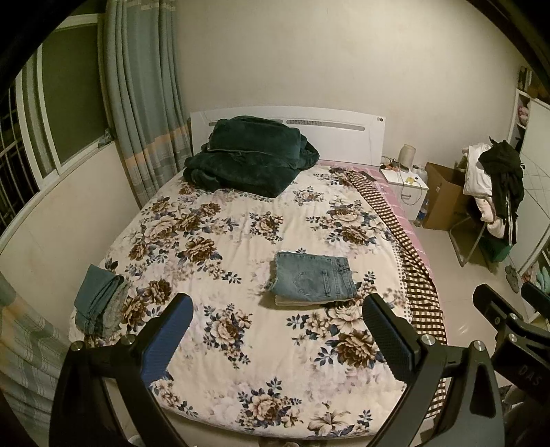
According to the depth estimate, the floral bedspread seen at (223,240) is 1.1 metres from the camera.
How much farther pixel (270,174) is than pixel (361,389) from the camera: 0.9 metres.
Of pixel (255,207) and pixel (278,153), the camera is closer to pixel (255,207).
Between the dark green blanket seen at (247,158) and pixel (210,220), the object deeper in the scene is the dark green blanket seen at (247,158).
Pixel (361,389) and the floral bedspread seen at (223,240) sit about 1.0 metres from each other.
